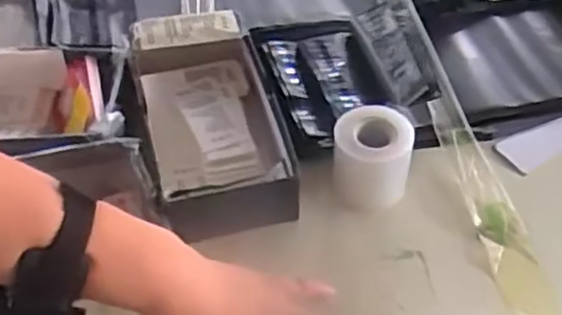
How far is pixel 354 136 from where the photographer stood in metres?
0.571

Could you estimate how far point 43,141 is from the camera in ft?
1.901

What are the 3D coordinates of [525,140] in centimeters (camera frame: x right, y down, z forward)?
(23.4, -1.6, 63.8)

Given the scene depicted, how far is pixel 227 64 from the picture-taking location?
2.237ft

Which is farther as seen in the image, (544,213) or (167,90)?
(167,90)

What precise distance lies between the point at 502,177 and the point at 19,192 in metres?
0.403

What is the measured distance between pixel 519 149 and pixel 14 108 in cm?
46.3

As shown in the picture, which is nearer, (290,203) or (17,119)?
(290,203)

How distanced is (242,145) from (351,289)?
0.158 m

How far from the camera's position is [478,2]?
2.478 ft

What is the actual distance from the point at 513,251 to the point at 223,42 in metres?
0.330

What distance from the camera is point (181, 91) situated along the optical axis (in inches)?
25.71

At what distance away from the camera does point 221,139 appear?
0.613 metres

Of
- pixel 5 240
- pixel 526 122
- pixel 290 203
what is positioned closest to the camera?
pixel 5 240

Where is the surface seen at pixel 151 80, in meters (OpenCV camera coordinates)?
(-0.118, -0.072, 0.665)

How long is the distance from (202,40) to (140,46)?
0.057 m

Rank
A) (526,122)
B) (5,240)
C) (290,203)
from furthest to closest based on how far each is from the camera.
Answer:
(526,122) → (290,203) → (5,240)

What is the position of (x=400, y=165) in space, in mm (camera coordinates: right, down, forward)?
(99, 7, 561)

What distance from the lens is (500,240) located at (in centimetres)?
56.8

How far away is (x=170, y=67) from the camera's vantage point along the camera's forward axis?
2.237 ft

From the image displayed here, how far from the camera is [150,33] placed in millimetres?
665

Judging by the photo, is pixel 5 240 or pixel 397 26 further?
pixel 397 26

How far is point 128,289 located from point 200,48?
295 mm
